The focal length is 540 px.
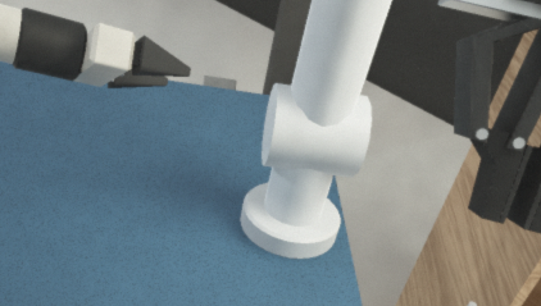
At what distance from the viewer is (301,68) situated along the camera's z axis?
625 mm

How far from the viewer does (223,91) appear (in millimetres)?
1115

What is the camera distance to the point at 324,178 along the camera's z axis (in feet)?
2.271

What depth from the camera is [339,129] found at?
644 millimetres

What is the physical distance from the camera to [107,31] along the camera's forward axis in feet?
1.561

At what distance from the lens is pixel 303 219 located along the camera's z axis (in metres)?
0.717

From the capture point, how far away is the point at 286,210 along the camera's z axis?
27.96 inches

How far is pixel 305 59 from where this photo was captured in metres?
0.616

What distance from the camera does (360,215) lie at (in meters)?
1.916
